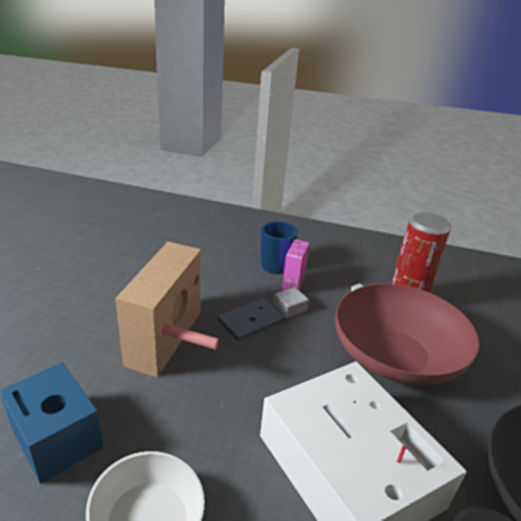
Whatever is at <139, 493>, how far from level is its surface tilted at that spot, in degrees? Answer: 0
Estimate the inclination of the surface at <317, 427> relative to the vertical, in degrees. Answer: 90
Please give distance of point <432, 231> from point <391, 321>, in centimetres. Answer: 13.2
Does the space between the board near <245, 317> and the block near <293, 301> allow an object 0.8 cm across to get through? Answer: nope
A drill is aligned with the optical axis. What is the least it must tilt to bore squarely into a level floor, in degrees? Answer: 56
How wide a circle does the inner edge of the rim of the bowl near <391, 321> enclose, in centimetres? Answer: 16.4
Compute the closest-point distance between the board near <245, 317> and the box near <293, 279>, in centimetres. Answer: 3.9
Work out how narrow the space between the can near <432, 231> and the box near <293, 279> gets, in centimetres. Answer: 12.5
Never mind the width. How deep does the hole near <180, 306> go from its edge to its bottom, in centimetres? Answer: 0.8
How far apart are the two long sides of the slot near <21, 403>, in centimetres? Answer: 0.7
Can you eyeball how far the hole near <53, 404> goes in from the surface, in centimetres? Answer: 2.3
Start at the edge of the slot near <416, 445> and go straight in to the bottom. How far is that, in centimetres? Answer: 2.4
